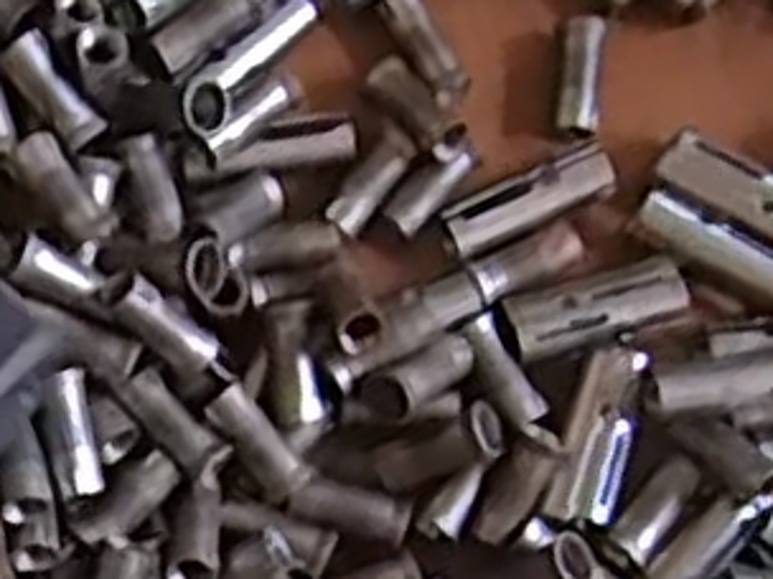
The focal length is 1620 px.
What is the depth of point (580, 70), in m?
0.342
